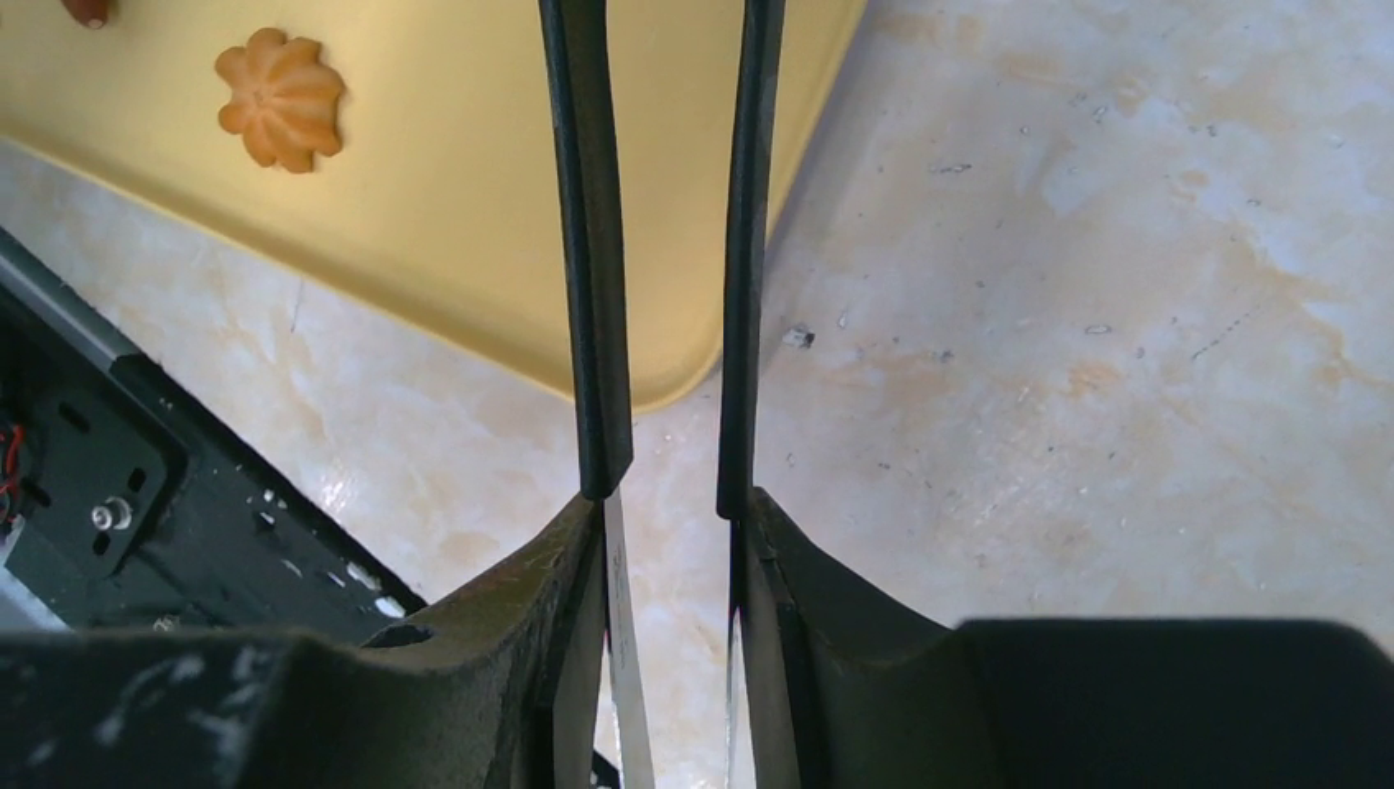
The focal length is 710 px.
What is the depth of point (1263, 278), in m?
0.19
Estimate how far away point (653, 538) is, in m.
0.24
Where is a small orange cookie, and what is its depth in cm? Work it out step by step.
Position in the image: (288, 89)
Edges: (232, 100), (337, 100)
Size in pixels = 337 - 232 = 105 px
Real size ~ 3.2 cm
Distance = focal length * real size / size in pixels = 710 * 3.2 / 105 = 21.6 cm
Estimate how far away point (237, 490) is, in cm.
27.5
